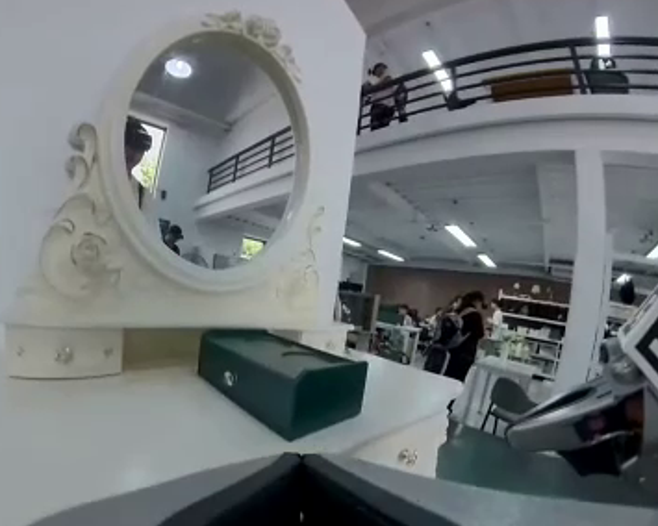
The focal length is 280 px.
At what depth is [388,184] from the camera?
414.8 cm

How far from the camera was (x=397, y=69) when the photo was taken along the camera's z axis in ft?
15.457

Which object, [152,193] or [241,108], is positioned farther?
[241,108]

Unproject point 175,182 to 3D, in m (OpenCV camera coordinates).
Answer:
(-0.319, -0.182, 0.543)

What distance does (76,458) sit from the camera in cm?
14.8

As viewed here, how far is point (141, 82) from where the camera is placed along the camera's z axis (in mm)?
457

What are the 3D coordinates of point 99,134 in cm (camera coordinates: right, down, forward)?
(-39.9, -25.3, 39.8)

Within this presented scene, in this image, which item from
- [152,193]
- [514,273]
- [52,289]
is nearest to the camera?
[52,289]

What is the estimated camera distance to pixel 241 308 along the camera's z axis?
2.073ft

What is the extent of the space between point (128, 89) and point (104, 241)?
0.300 m

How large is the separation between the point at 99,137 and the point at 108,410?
18.19 inches

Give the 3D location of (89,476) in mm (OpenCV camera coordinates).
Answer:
(-193, 166, 134)

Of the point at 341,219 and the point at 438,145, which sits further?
the point at 438,145

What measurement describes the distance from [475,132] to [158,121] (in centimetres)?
289.5

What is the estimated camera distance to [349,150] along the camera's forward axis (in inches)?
38.55

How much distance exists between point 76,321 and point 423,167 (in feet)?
10.869

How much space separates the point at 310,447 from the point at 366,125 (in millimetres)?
4163

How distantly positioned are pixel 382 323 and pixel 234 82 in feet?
20.217

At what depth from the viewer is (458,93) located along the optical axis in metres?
3.097

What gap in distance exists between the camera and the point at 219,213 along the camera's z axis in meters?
0.629

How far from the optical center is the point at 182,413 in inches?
11.01

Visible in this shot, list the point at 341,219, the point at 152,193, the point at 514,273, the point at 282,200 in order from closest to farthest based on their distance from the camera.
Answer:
1. the point at 152,193
2. the point at 282,200
3. the point at 341,219
4. the point at 514,273

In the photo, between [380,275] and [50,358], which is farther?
[380,275]
